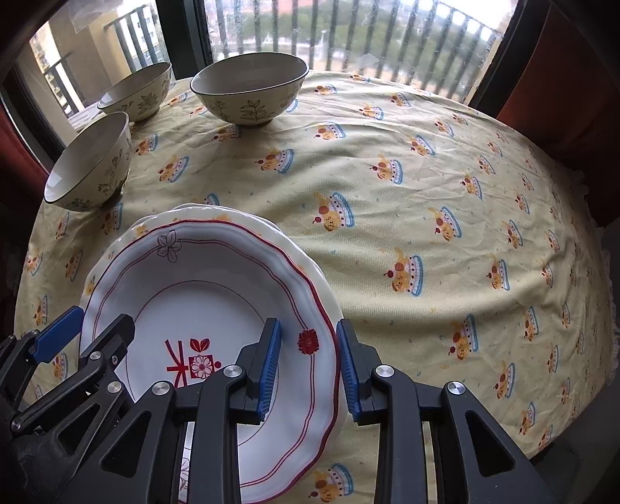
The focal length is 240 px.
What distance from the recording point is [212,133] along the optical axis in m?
0.235

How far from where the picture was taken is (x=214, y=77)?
201mm

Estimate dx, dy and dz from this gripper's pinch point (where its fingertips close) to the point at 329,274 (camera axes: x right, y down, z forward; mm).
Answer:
(15, -30, 53)

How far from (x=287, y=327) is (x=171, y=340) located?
79 millimetres

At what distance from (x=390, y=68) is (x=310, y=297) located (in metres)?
2.179

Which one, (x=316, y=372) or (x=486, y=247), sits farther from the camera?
(x=486, y=247)

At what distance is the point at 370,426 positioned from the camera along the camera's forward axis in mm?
144

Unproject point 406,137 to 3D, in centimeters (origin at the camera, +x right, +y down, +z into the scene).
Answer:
(12.4, -16.3, 25.2)

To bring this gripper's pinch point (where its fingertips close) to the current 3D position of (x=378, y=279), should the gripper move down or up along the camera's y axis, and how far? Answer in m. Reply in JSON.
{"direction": "up", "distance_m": 0.026}

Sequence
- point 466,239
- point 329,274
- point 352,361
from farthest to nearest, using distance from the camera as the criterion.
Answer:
point 466,239, point 329,274, point 352,361

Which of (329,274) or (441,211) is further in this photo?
(441,211)

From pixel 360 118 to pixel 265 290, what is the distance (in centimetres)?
25.6

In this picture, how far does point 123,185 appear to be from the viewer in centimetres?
20.8

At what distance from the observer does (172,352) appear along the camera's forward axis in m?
0.128

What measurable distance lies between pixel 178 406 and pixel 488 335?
24.1cm

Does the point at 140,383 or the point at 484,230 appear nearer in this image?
the point at 140,383

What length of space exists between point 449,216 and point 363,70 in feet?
6.614

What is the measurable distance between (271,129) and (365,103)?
0.147 metres

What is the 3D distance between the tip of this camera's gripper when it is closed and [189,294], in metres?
0.080

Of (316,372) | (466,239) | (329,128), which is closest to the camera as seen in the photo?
(316,372)

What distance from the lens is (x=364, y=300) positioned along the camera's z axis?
17.8 cm

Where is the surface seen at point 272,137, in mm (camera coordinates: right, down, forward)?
(-39, -143, 236)

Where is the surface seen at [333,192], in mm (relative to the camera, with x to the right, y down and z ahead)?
(23, -67, 210)

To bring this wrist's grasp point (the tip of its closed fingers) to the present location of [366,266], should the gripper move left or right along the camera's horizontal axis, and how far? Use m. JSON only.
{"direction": "right", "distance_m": 0.046}

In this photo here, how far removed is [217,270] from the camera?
13.9 cm

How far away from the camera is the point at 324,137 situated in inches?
9.38

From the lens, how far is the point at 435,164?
0.239m
